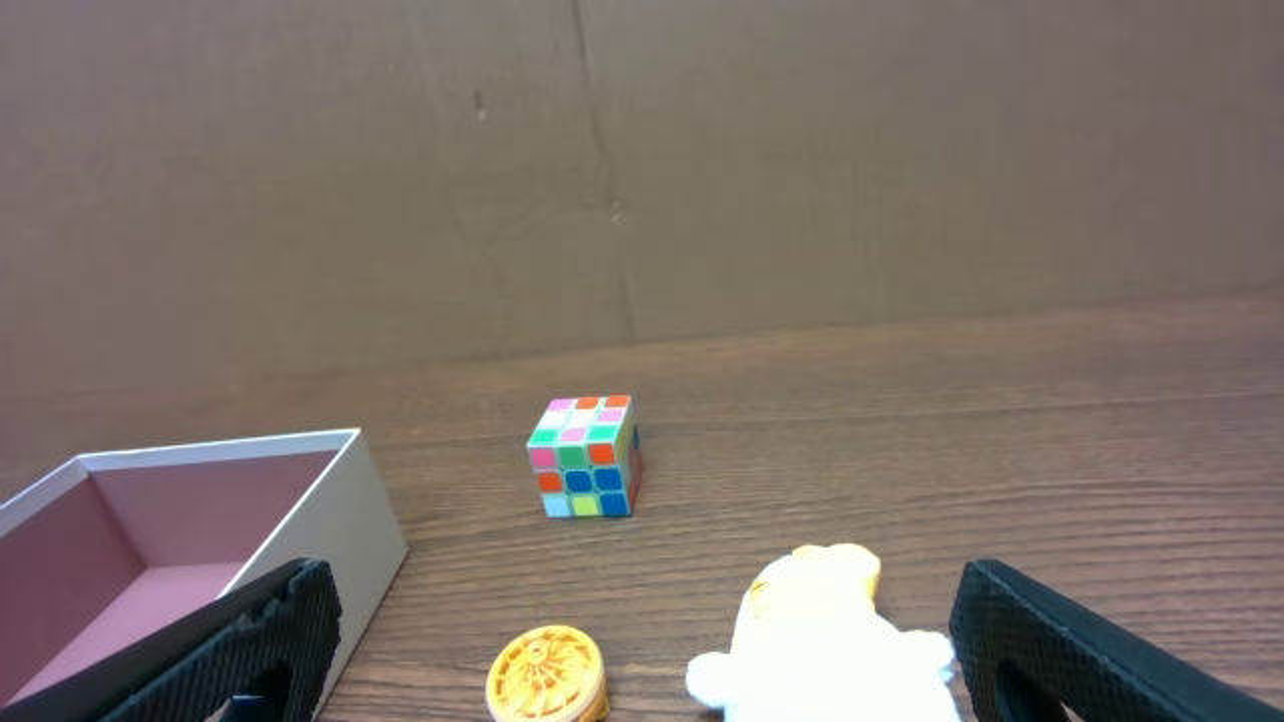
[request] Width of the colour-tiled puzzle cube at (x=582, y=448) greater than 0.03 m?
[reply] yes
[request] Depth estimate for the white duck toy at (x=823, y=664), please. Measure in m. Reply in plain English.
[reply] The photo places the white duck toy at (x=823, y=664) at a depth of 0.212 m.
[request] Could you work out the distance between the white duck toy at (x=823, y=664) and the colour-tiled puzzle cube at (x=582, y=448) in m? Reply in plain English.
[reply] In the real scene, the white duck toy at (x=823, y=664) and the colour-tiled puzzle cube at (x=582, y=448) are separated by 0.203 m, point to point.
